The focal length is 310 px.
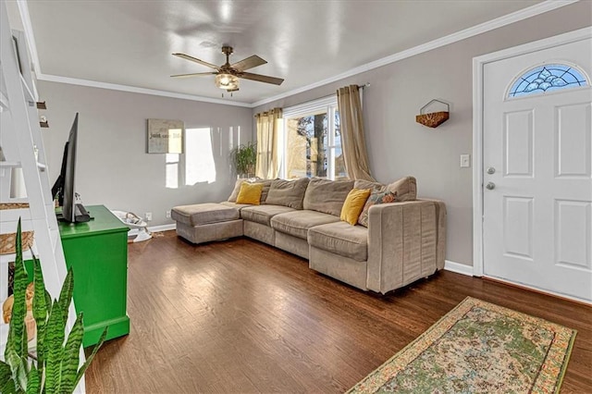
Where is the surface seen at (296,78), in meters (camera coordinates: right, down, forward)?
(0.01, -1.72, 4.51)

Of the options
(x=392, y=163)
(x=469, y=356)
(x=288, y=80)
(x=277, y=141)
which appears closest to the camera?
(x=469, y=356)

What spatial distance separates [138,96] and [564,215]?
563cm

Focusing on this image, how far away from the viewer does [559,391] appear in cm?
150

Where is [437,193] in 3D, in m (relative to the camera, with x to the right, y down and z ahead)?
(1.52, -0.03, 3.34)

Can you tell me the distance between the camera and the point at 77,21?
2.78 meters

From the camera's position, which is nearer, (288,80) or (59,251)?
(59,251)

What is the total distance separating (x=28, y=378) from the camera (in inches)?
32.2

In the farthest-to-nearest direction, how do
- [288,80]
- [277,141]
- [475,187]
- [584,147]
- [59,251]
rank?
[277,141] > [288,80] > [475,187] > [584,147] > [59,251]

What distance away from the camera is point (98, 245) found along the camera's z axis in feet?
6.34

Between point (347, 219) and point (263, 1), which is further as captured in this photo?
point (347, 219)

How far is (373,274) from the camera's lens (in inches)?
101

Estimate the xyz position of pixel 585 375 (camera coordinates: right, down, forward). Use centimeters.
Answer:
(150, 92, 162)

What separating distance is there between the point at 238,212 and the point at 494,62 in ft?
11.7

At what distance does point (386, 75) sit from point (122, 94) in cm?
397

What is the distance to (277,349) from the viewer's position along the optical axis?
6.12 ft

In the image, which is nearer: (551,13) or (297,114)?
(551,13)

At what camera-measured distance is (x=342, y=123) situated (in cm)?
418

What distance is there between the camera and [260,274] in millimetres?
3174

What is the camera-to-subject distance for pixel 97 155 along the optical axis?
15.5 feet

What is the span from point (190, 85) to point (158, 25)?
210 cm

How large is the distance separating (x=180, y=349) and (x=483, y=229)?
9.26 ft

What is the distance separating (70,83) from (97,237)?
3.71m
